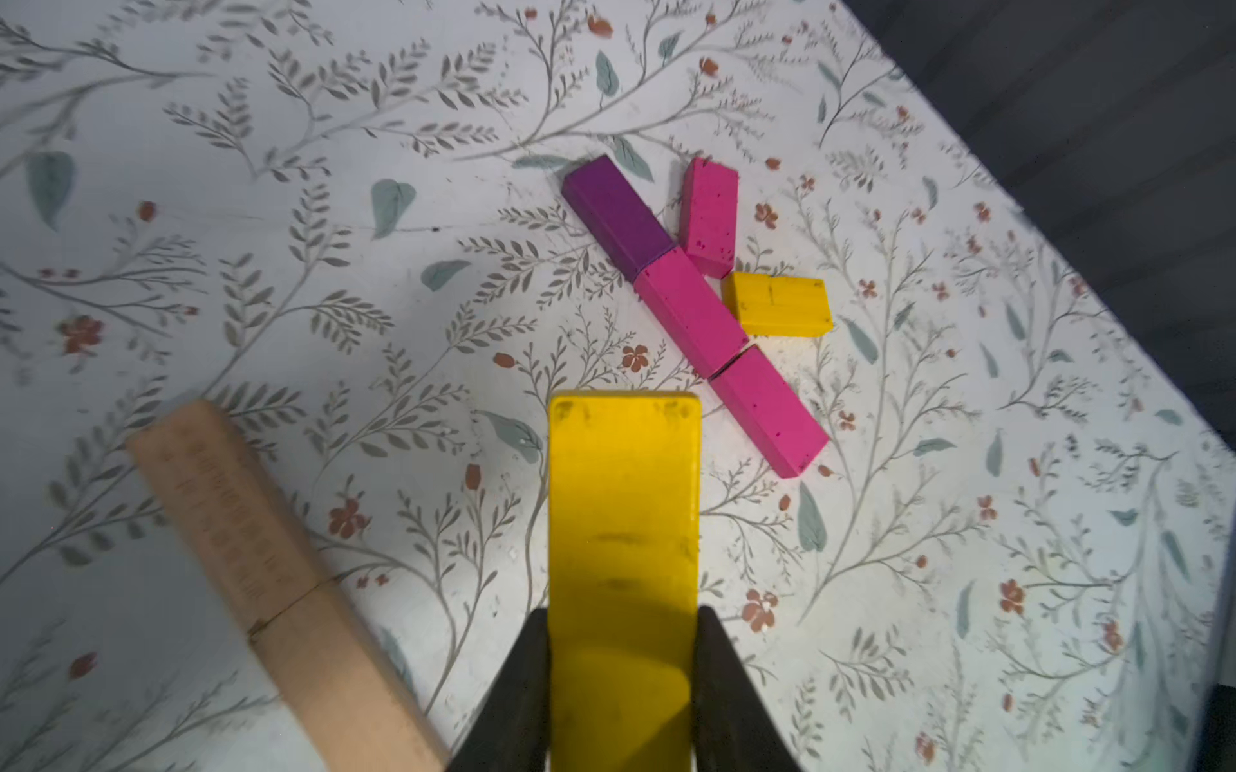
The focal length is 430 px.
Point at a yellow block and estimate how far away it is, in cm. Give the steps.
Pixel: (624, 438)
Opposite edges: (549, 581), (696, 582)
Span in pixels = √((696 - 549)² + (582 - 581)²) = 147 px
Real span ≈ 2.6 cm
Distance = focal length × real span / span in pixels = 430 × 2.6 / 147 = 7.6 cm
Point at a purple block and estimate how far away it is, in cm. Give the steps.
Pixel: (624, 226)
Opposite edges: (579, 168), (651, 262)
Span in pixels = √((651 - 579)² + (262 - 168)²) = 118 px
Real span ≈ 5.7 cm
Distance = focal length × real span / span in pixels = 430 × 5.7 / 118 = 20.8 cm
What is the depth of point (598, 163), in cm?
22.0
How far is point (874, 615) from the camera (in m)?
0.22
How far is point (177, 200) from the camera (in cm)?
17.5
